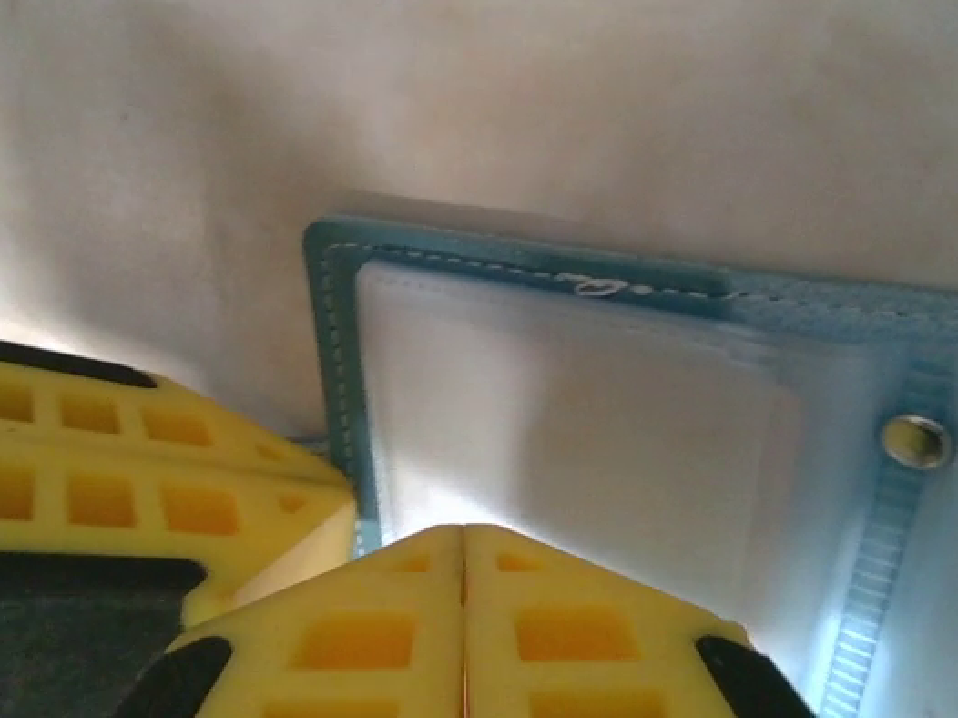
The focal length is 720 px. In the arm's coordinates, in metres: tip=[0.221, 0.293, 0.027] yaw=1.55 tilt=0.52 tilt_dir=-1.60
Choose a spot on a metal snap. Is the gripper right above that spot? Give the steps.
Metal snap: pixel (918, 438)
Spot straight below the gripper: (502, 510)
Offset right in the image ≈ 0.044 m
Offset up in the image ≈ 0.027 m
Image right, in the arm's axes = (cos(yaw), sin(yaw)) = (cos(1.55), sin(1.55)) = (0.021, 1.000)
Image up, in the arm's axes = (-sin(yaw), cos(yaw)) = (-1.000, 0.021)
Move = offset right × image right + offset up × image up = 0.044 × (0.021, 1.000) + 0.027 × (-1.000, 0.021) = (-0.026, 0.045) m
Goal = tip + move = (0.221, 0.293) + (-0.026, 0.045) = (0.195, 0.338) m
Length of the move = √((-0.026)² + 0.045²) = 0.052 m
Lined up (within 0.02 m)? 0.052 ≥ 0.02, so no
